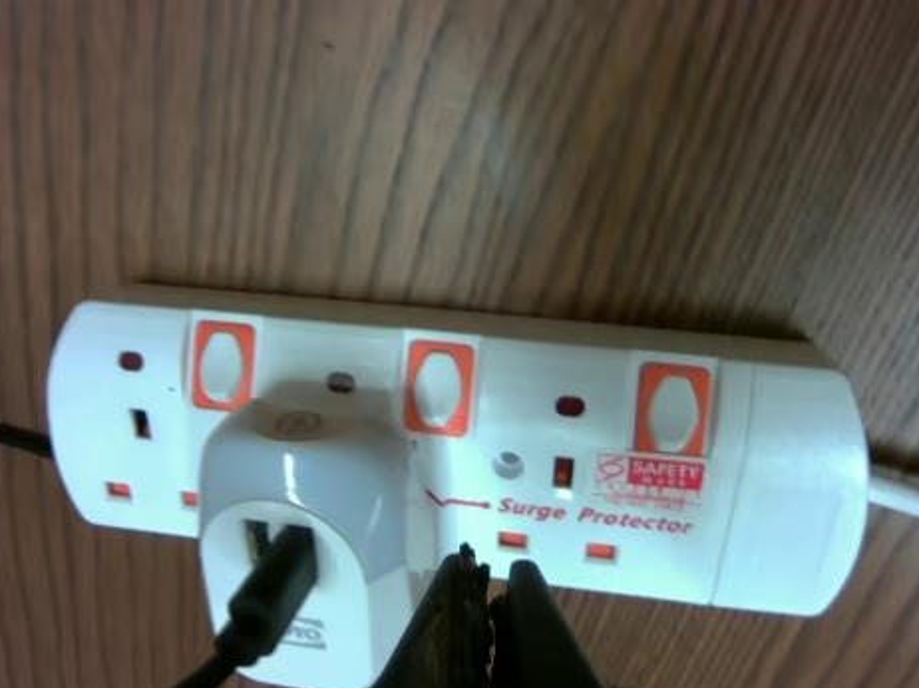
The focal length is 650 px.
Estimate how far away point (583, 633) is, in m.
0.203
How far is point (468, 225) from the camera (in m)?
0.162
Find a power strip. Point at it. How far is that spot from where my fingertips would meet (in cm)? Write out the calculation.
Where the fingertips would meet: at (503, 591), depth: about 9.5 cm
Power strip: at (637, 456), depth: about 14.9 cm
Forward = object depth - fingertip depth = 14.9 - 9.5 = 5.4 cm
Right of the fingertips: about 3.1 cm
Down from the fingertips: about -1.1 cm
Straight-line distance = sqrt(forward^2 + right^2 + down^2) = sqrt(5.4^2 + 3.1^2 + (-1.1)^2) = 6.3 cm
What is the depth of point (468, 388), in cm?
15.1
